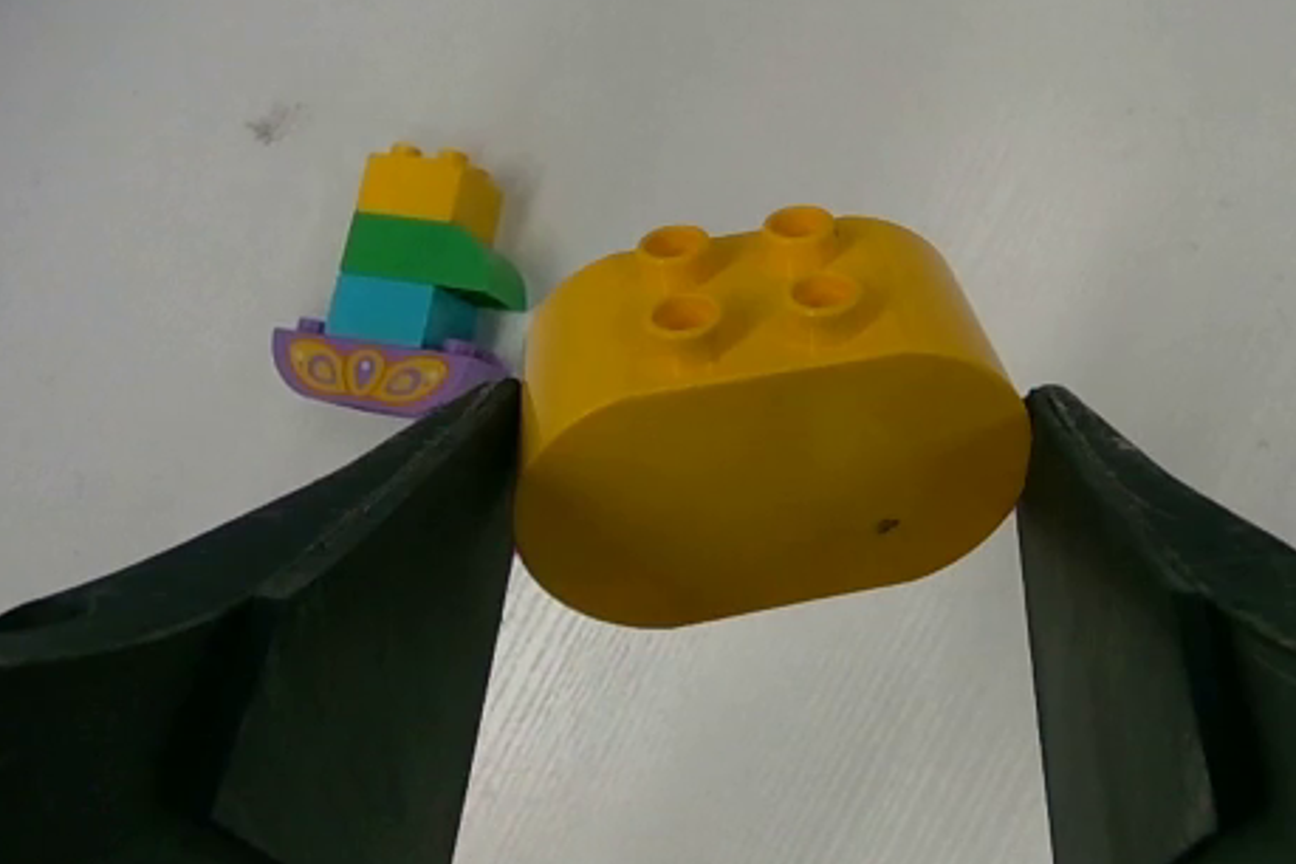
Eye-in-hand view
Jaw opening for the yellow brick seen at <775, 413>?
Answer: 2.1 inches
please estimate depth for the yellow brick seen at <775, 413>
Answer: 4.8 inches
